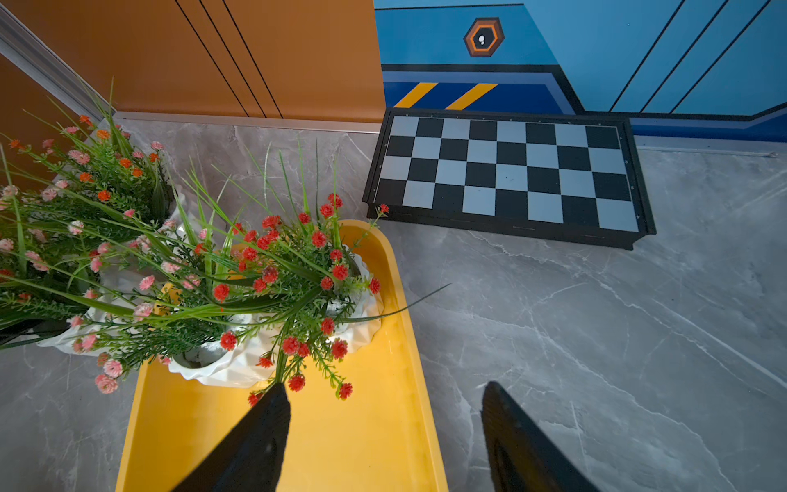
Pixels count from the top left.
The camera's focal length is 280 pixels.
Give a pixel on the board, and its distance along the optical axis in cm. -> (507, 171), 34 cm
